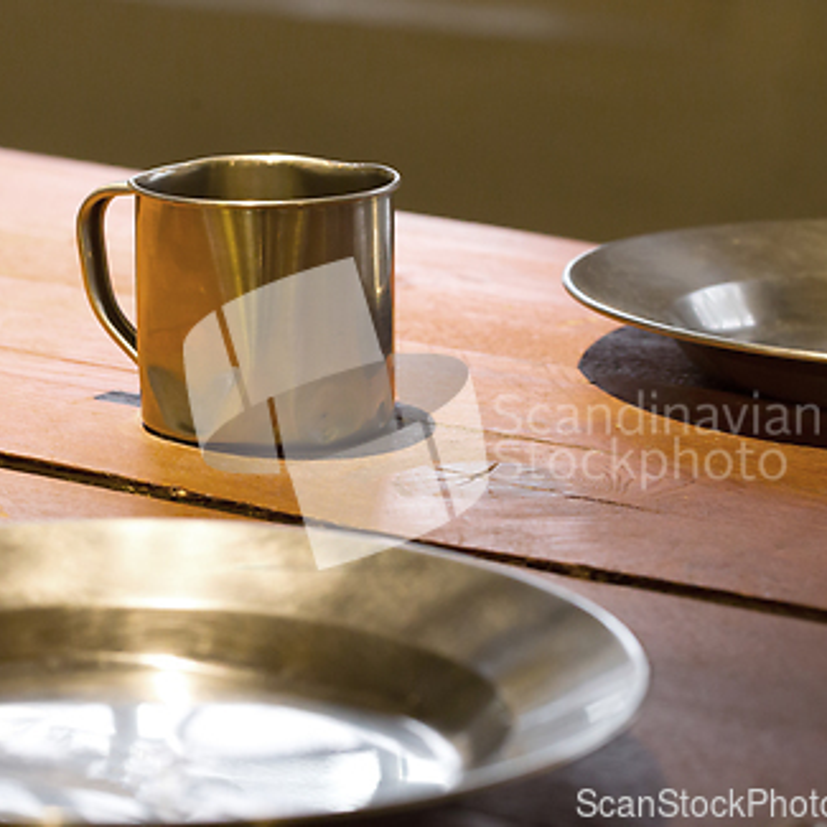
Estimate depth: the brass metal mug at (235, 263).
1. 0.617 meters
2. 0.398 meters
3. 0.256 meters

1

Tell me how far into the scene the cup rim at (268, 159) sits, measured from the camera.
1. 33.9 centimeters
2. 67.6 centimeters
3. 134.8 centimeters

2

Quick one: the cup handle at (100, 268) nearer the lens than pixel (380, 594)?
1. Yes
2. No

2

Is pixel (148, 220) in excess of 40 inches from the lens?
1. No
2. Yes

1

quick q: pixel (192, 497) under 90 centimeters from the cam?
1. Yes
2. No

1

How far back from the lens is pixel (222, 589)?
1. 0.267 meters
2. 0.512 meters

2

